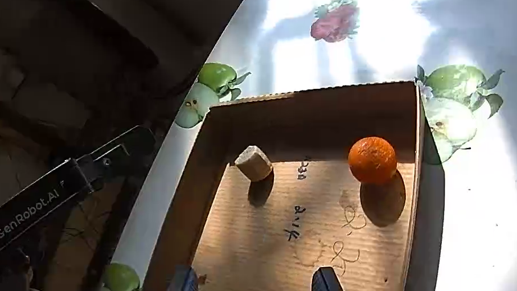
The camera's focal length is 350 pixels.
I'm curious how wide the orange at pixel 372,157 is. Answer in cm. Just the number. 3.2
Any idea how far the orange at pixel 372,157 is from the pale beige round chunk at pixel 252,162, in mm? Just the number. 103
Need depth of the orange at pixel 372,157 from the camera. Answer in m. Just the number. 0.214
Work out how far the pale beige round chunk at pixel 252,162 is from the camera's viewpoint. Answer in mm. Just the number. 284
